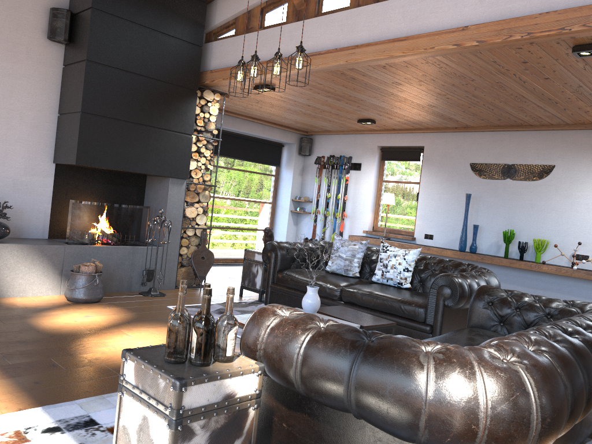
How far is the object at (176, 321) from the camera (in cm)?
191.9
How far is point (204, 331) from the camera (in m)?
1.877
